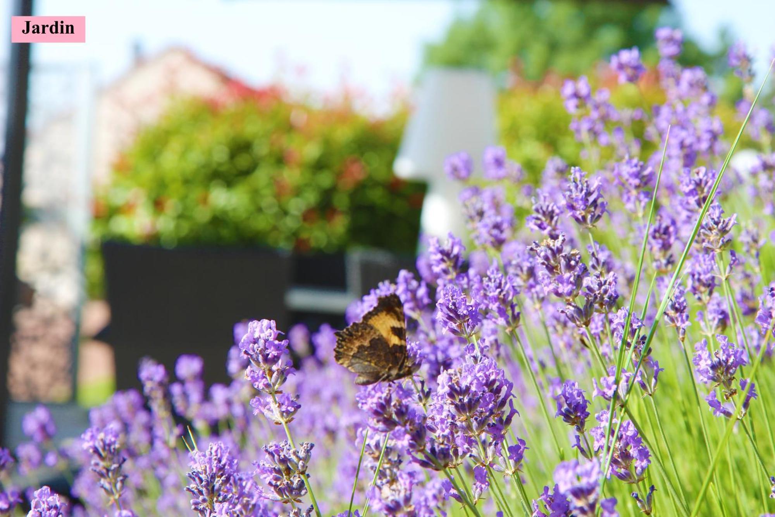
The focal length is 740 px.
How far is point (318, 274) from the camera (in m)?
5.172
